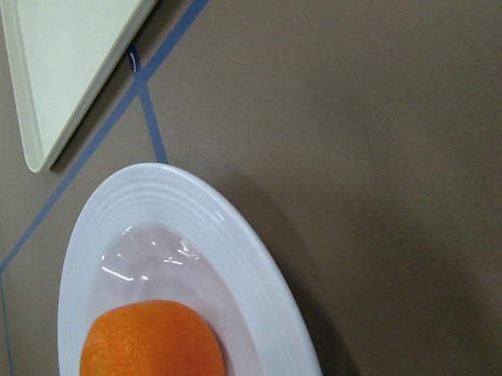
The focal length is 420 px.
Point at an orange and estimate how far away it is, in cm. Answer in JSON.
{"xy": [153, 375], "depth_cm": 17.3}
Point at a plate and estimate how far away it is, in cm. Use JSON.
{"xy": [156, 234], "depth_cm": 21.5}
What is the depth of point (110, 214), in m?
0.234
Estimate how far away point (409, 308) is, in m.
0.143
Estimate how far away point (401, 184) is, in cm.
14.4
